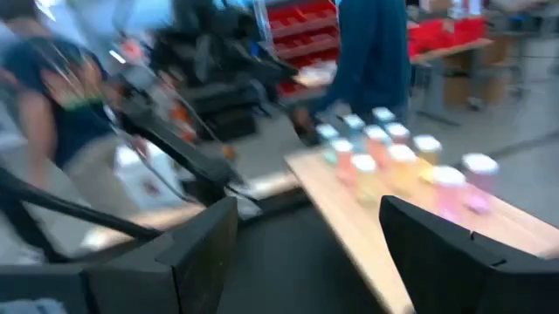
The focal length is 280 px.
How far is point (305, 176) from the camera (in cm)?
48.3
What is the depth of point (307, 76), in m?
2.64
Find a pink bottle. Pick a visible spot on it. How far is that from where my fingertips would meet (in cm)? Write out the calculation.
Where the fingertips would meet: at (308, 206), depth ≈ 10.9 cm
Pink bottle: at (482, 167), depth ≈ 30.1 cm
Ahead = object depth − fingertip depth = 30.1 − 10.9 = 19.2 cm
Right of the fingertips ≈ 20.7 cm
Down from the fingertips ≈ -0.9 cm
Straight-line distance = √(ahead² + right² + down²) = √(19.2² + 20.7² + (-0.9)²) = 28.2 cm
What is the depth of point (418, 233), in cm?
8.0
